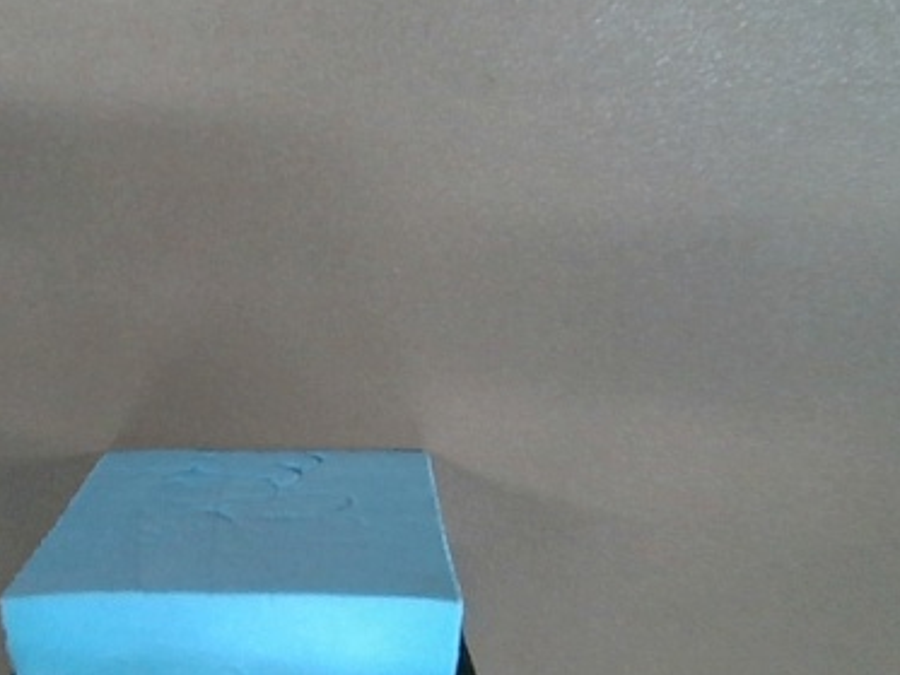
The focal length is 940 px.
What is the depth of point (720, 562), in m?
0.180
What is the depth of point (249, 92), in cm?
16.0
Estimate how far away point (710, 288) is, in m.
0.167
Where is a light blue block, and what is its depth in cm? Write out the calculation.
Position in the image: (235, 620)
Opposite edges: (18, 673), (452, 673)
Apparent size = 452 - 18 = 434 px
Real size ≈ 5.6 cm
Depth = focal length · real size / apparent size = 940 · 5.6 / 434 = 12.1 cm
